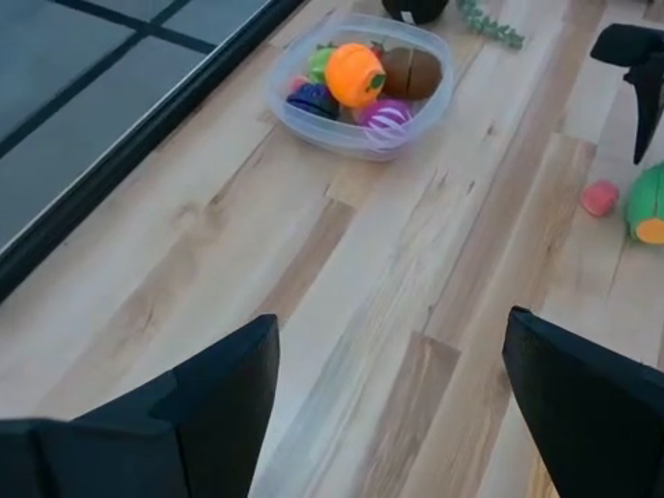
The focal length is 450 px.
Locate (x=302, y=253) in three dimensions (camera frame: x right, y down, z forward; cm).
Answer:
(-2.5, 0.4, 39.4)

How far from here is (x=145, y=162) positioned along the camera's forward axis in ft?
1.520

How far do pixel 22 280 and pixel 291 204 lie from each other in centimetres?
24.4

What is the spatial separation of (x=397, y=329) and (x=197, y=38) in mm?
2026

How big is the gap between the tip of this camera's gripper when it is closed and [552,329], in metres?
0.037

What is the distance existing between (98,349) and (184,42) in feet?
6.403

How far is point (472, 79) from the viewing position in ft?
1.632

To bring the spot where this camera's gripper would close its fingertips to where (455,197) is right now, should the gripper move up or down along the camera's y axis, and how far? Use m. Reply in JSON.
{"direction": "up", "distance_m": 0.069}

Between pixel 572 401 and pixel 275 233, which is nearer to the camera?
pixel 572 401

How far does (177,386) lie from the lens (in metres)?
0.069

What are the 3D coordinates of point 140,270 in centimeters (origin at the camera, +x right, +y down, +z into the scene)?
(-16.7, 1.9, 39.6)

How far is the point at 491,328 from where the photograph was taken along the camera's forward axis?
13.59 inches

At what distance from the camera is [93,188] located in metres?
0.434

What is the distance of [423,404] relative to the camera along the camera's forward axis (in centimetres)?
32.0

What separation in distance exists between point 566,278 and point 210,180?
1.101ft

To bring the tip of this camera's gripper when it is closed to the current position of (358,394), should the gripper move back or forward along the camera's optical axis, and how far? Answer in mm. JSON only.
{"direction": "forward", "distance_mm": 218}

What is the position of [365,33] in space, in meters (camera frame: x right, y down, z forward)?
(0.038, -0.237, 0.493)

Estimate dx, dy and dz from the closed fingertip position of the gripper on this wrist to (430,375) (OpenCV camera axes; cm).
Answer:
(6.0, 7.4, 22.1)

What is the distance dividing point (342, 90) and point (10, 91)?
2.052 metres

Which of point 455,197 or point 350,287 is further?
point 455,197

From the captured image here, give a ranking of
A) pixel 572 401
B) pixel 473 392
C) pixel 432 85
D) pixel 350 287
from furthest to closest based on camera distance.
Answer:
pixel 432 85 → pixel 350 287 → pixel 473 392 → pixel 572 401

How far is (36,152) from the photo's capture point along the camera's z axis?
1696 millimetres

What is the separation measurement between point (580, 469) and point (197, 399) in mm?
65

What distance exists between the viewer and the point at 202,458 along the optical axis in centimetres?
6.6

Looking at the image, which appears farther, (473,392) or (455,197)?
(455,197)

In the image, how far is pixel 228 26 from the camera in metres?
2.025

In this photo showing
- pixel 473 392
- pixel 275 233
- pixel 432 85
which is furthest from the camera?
pixel 432 85
